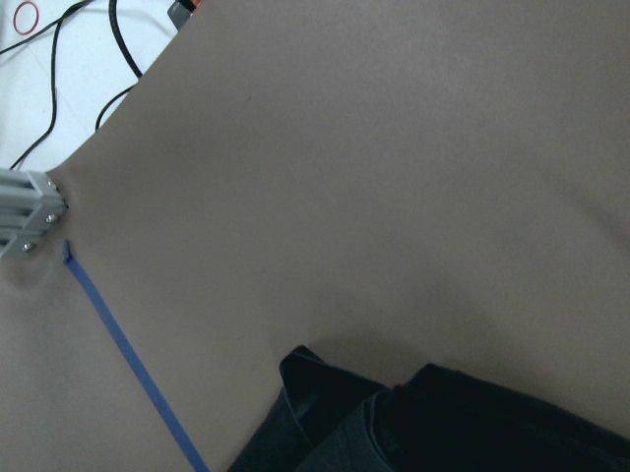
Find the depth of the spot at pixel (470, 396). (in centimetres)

22.5 centimetres

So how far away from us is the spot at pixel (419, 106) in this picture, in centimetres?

25.6 centimetres

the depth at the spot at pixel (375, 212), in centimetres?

26.1 centimetres

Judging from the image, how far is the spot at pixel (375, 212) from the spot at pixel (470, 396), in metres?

0.108 metres

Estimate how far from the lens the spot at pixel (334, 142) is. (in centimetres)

27.4 centimetres

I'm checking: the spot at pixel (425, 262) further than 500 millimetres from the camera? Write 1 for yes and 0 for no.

0

